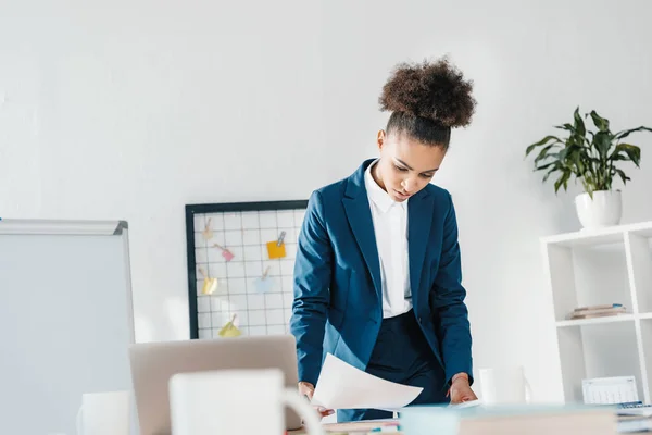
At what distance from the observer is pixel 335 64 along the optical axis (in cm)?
366

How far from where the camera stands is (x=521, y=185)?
12.0ft

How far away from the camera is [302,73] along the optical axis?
11.9ft

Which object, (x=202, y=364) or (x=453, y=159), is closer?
(x=202, y=364)

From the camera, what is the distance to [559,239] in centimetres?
340

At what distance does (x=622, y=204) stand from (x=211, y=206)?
1.72 m

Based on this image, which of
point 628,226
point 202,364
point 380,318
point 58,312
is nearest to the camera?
point 202,364

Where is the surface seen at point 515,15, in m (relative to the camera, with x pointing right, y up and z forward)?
(0.85, 0.91, 3.78)

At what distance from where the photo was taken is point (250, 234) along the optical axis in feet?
11.4

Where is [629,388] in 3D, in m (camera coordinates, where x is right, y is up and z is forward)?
(1.17, -0.66, 3.24)

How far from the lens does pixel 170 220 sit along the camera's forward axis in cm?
342

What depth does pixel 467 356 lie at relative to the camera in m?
2.04

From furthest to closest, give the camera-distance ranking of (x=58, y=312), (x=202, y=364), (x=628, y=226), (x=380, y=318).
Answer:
(x=628, y=226)
(x=58, y=312)
(x=380, y=318)
(x=202, y=364)

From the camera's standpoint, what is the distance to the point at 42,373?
227 centimetres

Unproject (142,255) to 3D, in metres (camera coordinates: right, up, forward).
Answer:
(-0.74, -0.15, 3.38)

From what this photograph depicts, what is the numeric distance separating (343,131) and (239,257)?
0.70 m

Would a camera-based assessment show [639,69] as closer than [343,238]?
No

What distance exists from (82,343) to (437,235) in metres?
1.05

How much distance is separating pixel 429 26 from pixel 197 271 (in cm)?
149

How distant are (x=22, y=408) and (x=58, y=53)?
5.69 ft

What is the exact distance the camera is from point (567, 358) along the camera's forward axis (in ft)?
11.3

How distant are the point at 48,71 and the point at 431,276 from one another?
2.05m

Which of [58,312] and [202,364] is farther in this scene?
[58,312]
